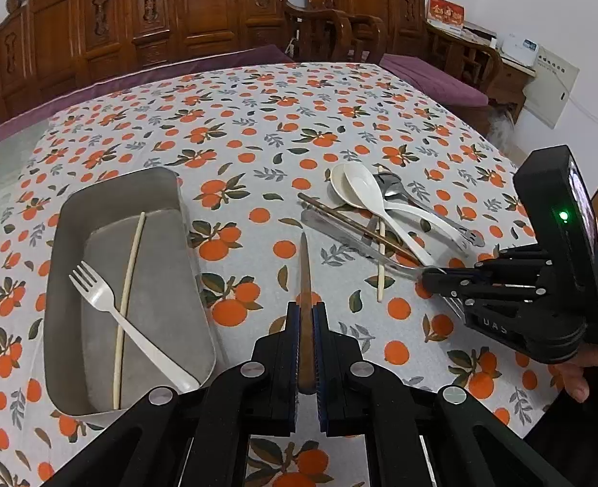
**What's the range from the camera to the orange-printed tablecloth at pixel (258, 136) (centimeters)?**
About 39.3 cm

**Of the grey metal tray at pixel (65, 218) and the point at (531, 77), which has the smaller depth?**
The grey metal tray at pixel (65, 218)

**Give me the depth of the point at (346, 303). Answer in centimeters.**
About 23.9 cm

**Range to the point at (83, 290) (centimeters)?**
About 20.2 cm

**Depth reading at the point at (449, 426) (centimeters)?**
About 5.1 cm

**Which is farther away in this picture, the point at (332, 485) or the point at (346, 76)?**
The point at (346, 76)

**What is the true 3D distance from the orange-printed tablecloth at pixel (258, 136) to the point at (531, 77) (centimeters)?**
About 181.2 cm

